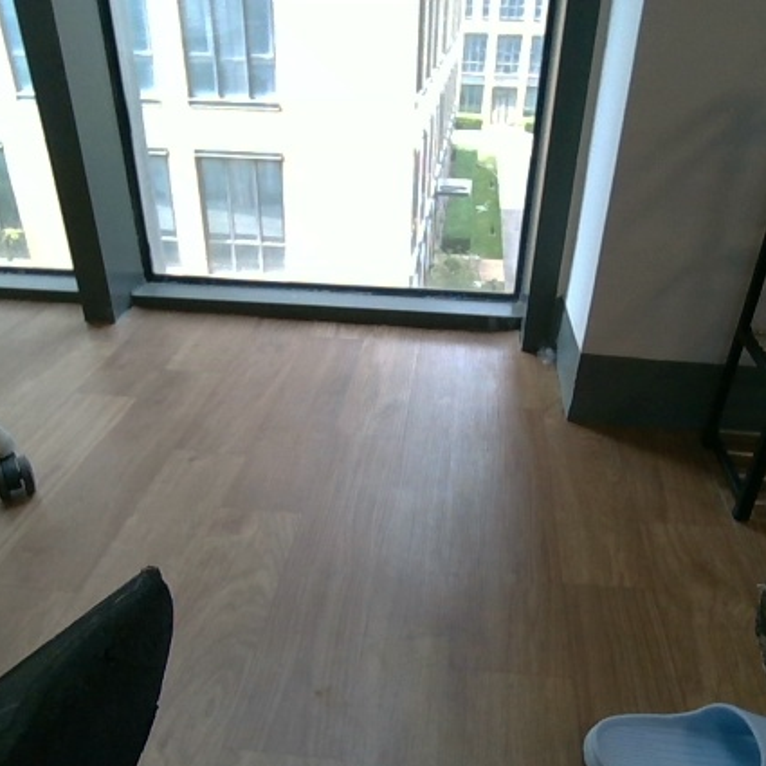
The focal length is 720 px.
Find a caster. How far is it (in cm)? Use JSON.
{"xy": [15, 482], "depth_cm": 90.9}
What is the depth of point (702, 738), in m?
0.60
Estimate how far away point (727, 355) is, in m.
1.03
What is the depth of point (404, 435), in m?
1.06
